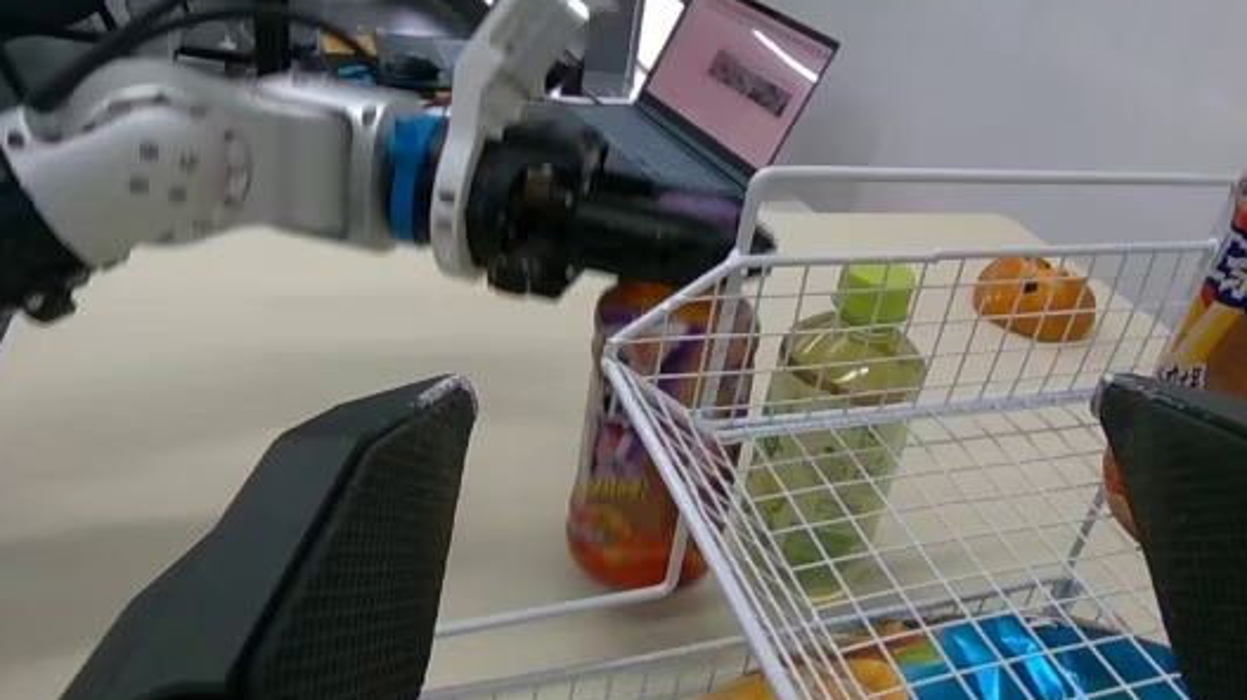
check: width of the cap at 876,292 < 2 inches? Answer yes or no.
Yes
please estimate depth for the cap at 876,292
0.335 meters
